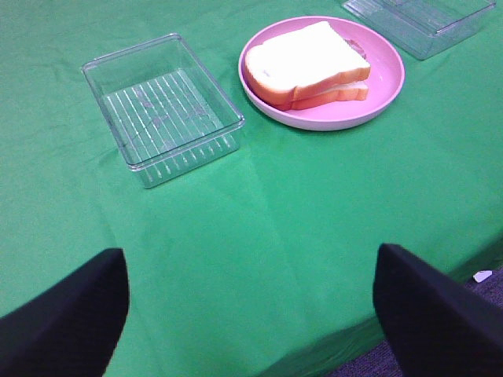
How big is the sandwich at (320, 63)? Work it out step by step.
True size: about 14.4 cm
Edge pixels: (244, 75), (363, 57)
Size in the image = sqrt((363 - 244)^2 + (75 - 57)^2) = 120 px
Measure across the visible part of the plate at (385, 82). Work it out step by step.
True size: about 20.7 cm
Edge pixels: (239, 73), (404, 73)
Size in the image = 404 - 239 = 165 px
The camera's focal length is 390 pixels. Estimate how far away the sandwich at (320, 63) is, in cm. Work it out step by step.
Distance from the camera = focal length * true size / size in the image = 390 * 14.4 / 120 = 46.8 cm
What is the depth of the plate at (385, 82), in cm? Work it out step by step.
Distance from the camera = focal length * true size / size in the image = 390 * 20.7 / 165 = 48.9 cm
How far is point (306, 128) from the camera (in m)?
0.463
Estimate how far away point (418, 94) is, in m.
0.509
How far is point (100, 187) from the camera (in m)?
0.430
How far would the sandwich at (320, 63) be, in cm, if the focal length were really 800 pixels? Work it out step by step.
Distance from the camera = focal length * true size / size in the image = 800 * 14.4 / 120 = 96.0 cm
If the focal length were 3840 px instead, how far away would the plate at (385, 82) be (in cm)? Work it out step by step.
Distance from the camera = focal length * true size / size in the image = 3840 * 20.7 / 165 = 481.7 cm
